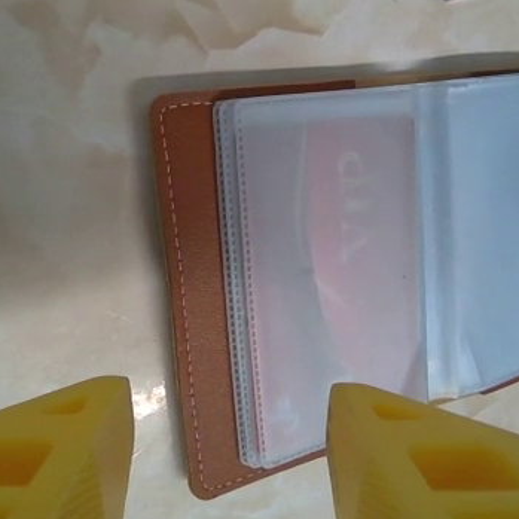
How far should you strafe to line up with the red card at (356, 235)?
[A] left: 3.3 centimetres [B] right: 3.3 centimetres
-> B
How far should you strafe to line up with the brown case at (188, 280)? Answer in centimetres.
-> left: 1.0 centimetres
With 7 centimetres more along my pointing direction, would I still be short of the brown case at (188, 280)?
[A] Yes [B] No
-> B
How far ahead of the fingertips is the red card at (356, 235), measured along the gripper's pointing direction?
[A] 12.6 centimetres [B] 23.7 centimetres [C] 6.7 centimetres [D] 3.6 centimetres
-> C
